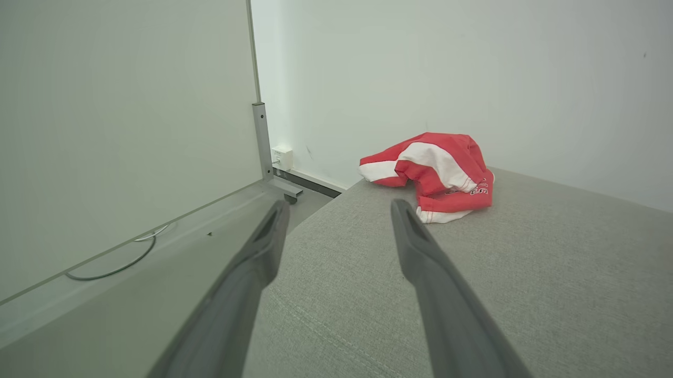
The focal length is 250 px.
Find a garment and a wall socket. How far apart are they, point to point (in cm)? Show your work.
Garment: at (435, 159), depth ≈ 36.1 cm
Wall socket: at (281, 151), depth ≈ 107.0 cm
Difference across the image ≈ 40.4 cm
Depth difference = 107.0 - 36.1 = 70.9 cm
Total distance = sqrt(difference across the image^2 + depth difference^2) = sqrt(40.4^2 + 70.9^2) = 81.6 cm
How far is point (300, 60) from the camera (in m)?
0.901
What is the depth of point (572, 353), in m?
0.205
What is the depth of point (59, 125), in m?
0.533
